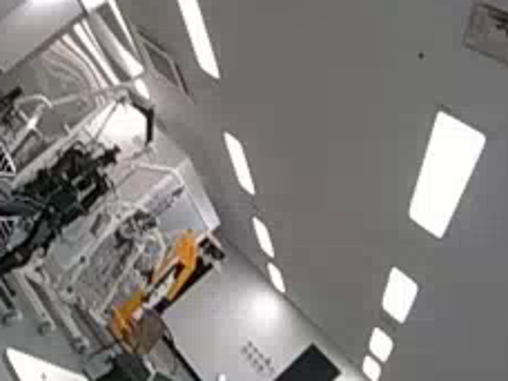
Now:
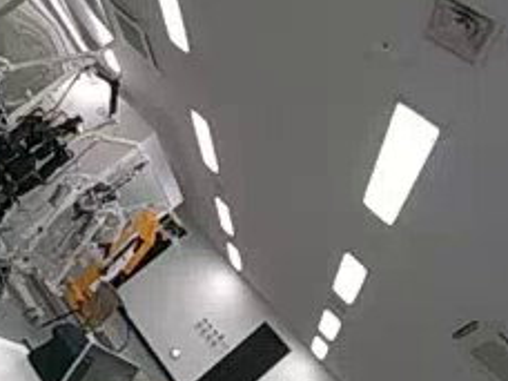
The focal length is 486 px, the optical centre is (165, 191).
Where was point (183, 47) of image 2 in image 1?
[213, 74]
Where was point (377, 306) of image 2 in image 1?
[430, 322]
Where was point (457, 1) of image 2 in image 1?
[495, 7]
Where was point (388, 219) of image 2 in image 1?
[437, 232]
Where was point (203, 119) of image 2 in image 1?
[238, 141]
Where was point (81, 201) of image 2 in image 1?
[122, 229]
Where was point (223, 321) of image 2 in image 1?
[269, 345]
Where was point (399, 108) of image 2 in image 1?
[441, 116]
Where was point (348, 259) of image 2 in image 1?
[396, 275]
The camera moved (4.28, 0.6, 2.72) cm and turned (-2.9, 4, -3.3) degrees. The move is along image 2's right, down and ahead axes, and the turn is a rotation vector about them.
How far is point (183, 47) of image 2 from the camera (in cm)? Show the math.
In image 1: (213, 74)
Lens distortion: small
Corrected for the turn = (213, 74) rotated by (2.9, -4, 3.3) degrees = (187, 50)
Parallax in x = 187 − 183 = 4 px, too small to triangulate
Depth ≈ 471.6 cm
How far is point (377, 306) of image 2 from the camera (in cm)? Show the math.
In image 1: (430, 322)
Lens distortion: small
Corrected for the turn = (430, 322) rotated by (2.9, -4, 3.3) degrees = (378, 305)
Parallax in x = 378 − 377 = 1 px, too small to triangulate
Depth ≈ 492.9 cm
